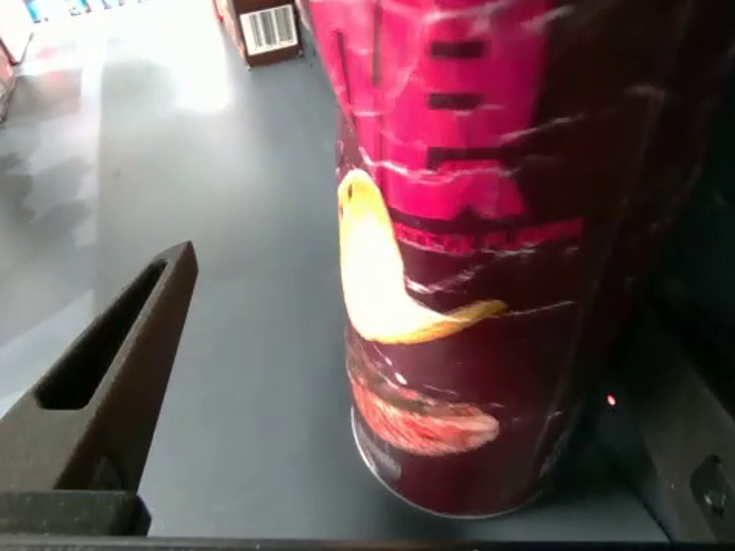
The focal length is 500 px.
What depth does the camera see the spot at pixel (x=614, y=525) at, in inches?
I'd estimate 5.5 in.

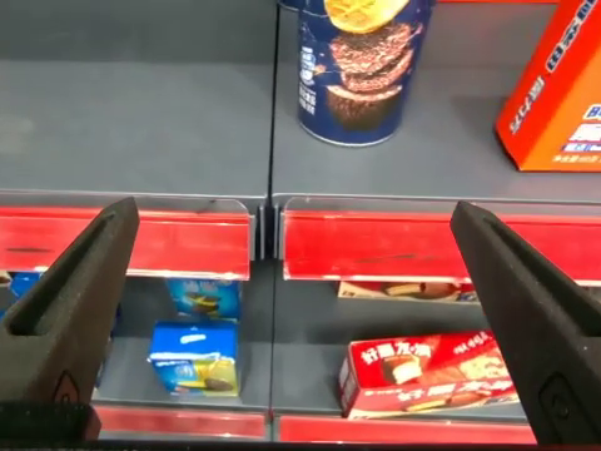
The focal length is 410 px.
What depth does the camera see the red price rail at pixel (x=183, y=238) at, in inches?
I'd estimate 8.7 in.

